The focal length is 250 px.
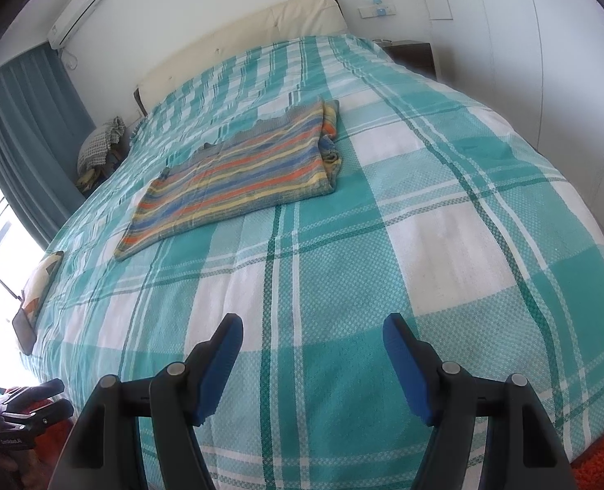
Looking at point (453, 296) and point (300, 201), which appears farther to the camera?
point (300, 201)

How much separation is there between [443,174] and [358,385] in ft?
0.616

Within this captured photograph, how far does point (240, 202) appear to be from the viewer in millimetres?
276

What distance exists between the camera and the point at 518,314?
0.106 metres

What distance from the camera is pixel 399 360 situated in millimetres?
88

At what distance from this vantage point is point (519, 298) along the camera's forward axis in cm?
11.0

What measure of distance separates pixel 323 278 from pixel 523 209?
0.172m

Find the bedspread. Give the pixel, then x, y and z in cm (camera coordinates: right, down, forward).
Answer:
(431, 233), at (9.3, -0.9, 16.6)

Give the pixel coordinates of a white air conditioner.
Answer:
(80, 11)

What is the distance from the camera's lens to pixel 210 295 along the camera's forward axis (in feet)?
0.691

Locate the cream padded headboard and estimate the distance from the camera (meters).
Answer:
(242, 40), 1.222 meters

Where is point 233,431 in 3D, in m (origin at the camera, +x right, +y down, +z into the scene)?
(-0.045, 0.120, 0.127)

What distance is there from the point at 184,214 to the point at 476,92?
1650mm

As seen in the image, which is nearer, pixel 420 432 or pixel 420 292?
pixel 420 432

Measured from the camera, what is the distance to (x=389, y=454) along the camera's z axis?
9.2 centimetres

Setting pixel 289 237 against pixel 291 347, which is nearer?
pixel 291 347

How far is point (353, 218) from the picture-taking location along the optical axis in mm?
205

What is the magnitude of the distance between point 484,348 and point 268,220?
218 millimetres

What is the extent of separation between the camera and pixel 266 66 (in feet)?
3.708

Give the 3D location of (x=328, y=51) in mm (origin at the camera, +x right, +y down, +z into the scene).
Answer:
(133, -1045, 1070)
